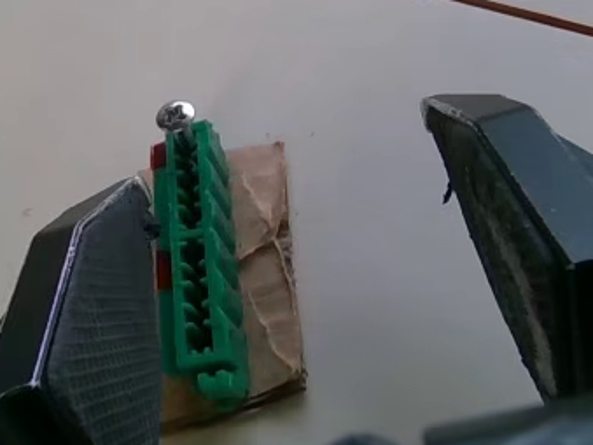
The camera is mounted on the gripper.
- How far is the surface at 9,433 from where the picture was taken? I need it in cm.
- 6.4 cm.
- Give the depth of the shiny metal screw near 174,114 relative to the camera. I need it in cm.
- 13.4 cm.
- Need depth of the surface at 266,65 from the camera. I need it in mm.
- 156 mm.
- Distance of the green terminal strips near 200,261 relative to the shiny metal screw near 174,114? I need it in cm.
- 3.1 cm.
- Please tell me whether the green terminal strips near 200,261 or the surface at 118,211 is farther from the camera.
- The green terminal strips near 200,261.
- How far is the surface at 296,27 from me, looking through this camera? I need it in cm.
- 16.0 cm.
